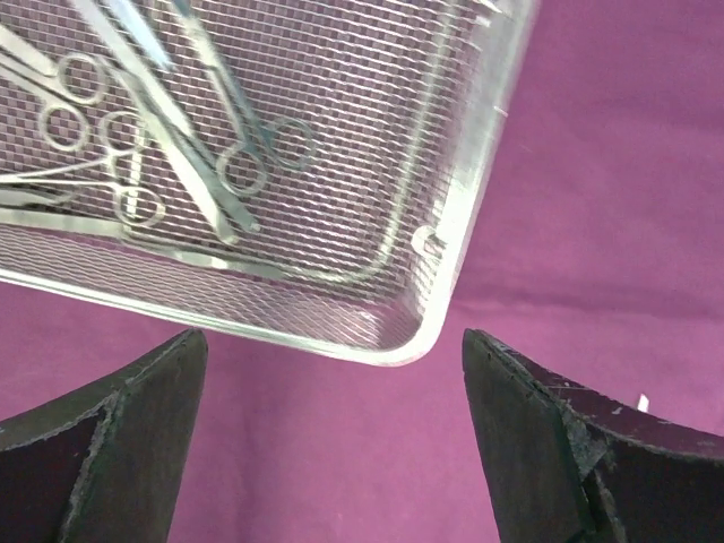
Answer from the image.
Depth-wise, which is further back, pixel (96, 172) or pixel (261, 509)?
Pixel (261, 509), I'd say.
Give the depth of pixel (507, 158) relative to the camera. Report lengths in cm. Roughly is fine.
Pixel (507, 158) sits about 29 cm away.
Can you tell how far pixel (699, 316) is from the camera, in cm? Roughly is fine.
It's about 32 cm away.
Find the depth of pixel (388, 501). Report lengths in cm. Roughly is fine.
35 cm or so.
